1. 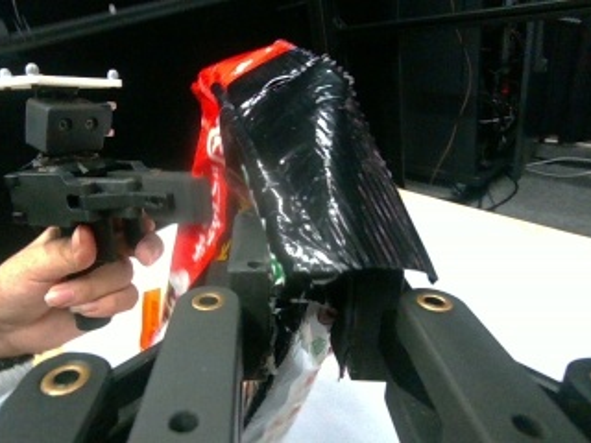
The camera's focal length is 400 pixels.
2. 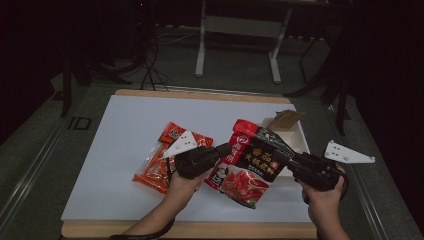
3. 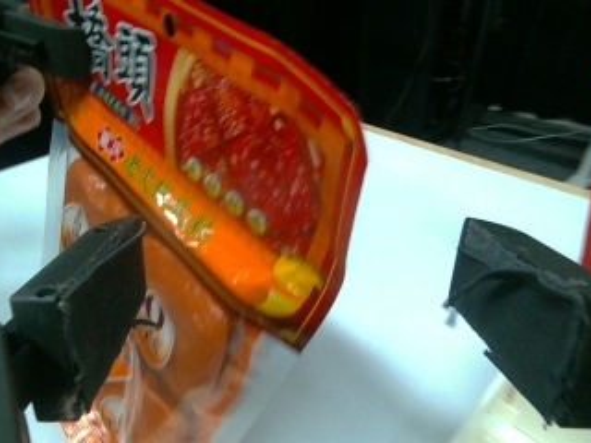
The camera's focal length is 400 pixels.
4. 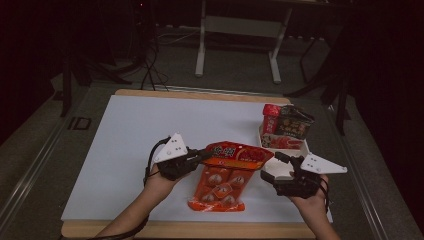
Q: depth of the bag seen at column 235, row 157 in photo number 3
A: Roughly 13.7 cm.
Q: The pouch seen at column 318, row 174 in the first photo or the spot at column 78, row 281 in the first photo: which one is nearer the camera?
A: Should be the pouch seen at column 318, row 174 in the first photo.
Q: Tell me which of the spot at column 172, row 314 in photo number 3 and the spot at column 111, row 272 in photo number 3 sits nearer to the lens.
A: The spot at column 111, row 272 in photo number 3 is in front.
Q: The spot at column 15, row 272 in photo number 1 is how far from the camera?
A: Depth: 22.9 cm.
